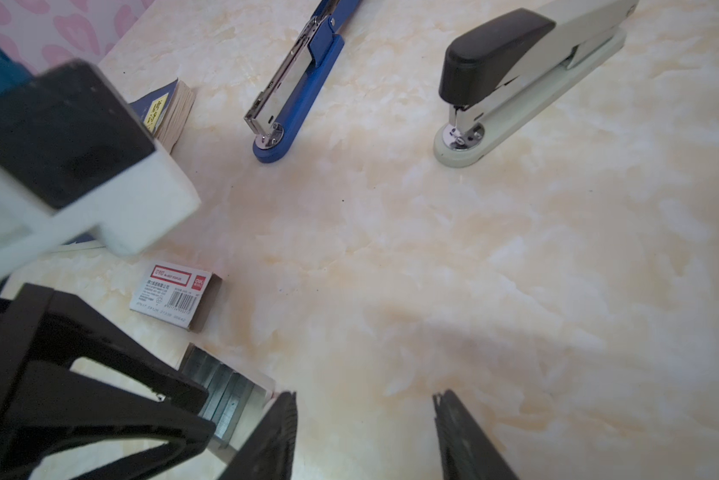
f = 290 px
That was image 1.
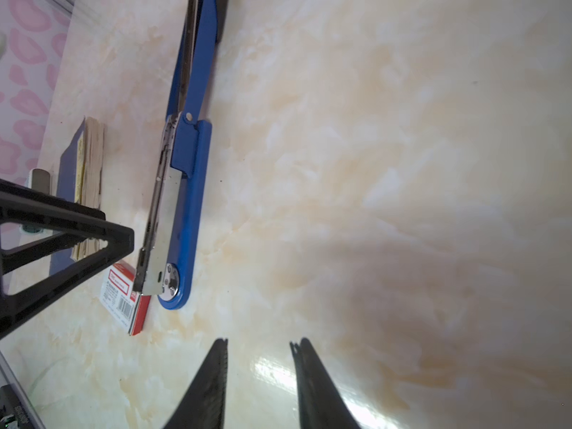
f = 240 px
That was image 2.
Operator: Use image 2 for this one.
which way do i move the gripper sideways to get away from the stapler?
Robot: Right.
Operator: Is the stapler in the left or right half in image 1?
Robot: Right.
